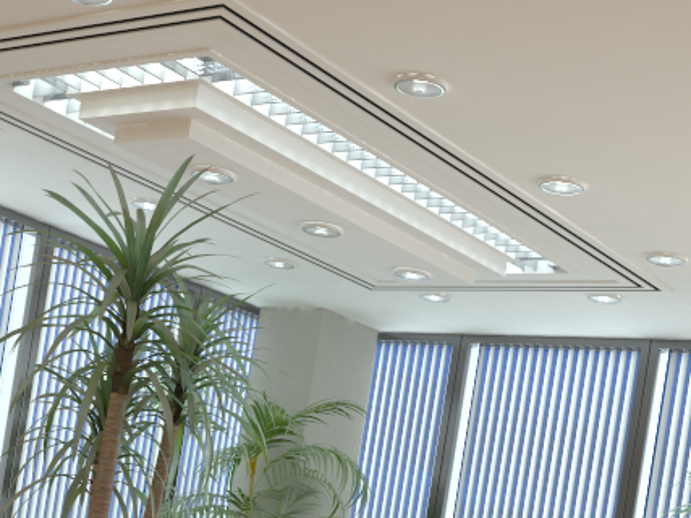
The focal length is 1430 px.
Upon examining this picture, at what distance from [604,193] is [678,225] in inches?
23.1

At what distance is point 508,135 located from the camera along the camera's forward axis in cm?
655

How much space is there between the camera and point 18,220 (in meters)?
9.34

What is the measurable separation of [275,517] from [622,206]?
3.58 meters

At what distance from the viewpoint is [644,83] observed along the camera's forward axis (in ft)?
18.9

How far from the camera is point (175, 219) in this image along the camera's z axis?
29.3ft

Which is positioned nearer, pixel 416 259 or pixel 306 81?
pixel 306 81

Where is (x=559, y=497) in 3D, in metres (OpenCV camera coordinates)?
(1.58, 1.75, 10.58)

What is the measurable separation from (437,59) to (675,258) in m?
2.83

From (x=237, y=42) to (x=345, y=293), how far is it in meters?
4.66

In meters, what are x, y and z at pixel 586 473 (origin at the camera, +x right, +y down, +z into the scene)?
(1.77, 1.56, 10.58)

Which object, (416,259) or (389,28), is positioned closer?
(389,28)

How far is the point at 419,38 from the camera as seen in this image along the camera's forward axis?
5.61 m

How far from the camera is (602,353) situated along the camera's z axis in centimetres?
1072

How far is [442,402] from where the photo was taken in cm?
1140

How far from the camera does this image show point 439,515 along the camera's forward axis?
11.0 m

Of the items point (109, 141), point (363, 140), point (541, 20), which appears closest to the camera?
point (541, 20)

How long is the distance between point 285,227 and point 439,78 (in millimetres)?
2884

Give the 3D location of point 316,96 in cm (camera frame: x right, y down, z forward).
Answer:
(-13, -68, 638)

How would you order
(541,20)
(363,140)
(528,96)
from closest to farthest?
(541,20) < (528,96) < (363,140)

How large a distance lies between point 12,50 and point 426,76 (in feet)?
5.84

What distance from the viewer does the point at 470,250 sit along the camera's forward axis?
8.39 meters
